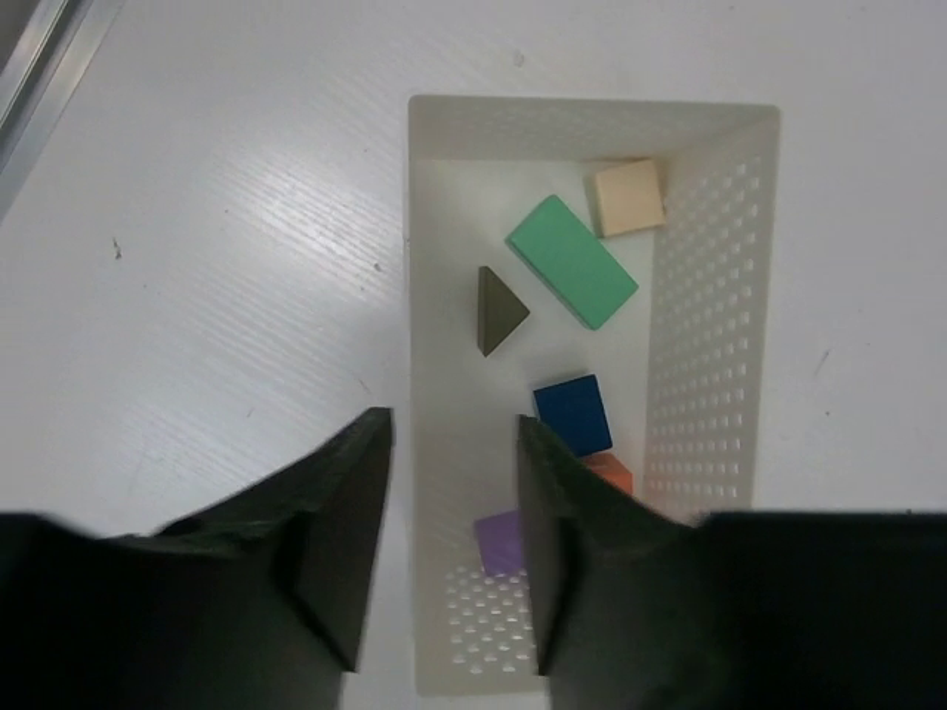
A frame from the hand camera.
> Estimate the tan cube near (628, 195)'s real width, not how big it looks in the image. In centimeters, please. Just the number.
3.4
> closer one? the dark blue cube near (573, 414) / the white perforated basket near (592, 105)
white perforated basket
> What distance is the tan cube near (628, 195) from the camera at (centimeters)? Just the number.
27.0
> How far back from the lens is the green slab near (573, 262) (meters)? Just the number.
0.263
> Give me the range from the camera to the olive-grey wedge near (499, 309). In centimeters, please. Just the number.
26.1
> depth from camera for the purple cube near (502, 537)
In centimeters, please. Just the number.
27.8
